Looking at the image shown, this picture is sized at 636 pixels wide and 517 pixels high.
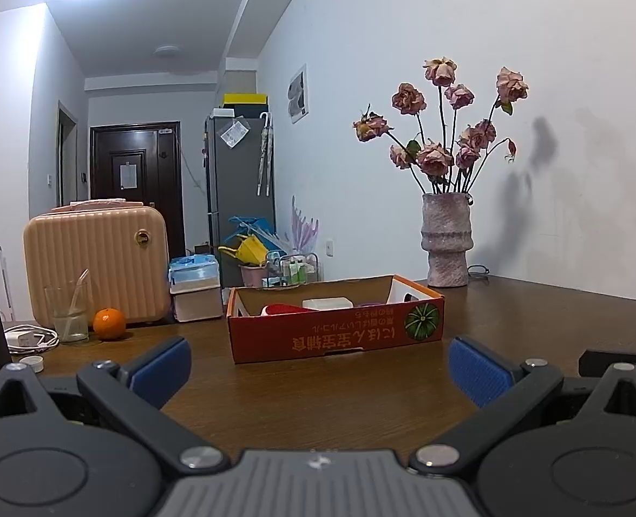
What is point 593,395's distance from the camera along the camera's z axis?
72 mm

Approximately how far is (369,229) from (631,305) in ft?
4.344

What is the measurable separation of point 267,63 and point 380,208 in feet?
7.973

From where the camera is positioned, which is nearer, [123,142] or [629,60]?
[629,60]

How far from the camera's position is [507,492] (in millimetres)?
48

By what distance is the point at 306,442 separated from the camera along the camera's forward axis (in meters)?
0.354

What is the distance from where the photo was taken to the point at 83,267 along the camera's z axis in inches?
27.19

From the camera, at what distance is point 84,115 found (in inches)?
161.32

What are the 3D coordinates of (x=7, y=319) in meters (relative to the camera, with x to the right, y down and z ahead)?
(-2.281, 0.480, 2.305)

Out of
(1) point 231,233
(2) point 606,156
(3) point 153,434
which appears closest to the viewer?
(3) point 153,434

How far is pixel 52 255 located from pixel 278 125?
2758 mm

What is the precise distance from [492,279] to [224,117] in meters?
2.861

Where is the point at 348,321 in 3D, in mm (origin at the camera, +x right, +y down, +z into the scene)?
(44, 91, 577)

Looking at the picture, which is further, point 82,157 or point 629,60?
point 82,157

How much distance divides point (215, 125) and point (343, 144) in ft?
5.405

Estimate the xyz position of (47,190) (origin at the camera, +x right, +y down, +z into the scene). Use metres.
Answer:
(-2.286, -0.542, 2.826)

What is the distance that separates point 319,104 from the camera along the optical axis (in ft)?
7.585

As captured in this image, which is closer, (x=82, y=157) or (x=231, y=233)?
(x=231, y=233)

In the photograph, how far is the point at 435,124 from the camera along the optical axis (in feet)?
4.306

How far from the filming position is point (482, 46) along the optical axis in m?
1.018

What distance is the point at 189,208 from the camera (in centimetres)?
488.1

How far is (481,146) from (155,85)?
15.122 feet

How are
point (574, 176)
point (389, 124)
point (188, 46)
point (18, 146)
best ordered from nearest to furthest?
point (574, 176) → point (389, 124) → point (18, 146) → point (188, 46)
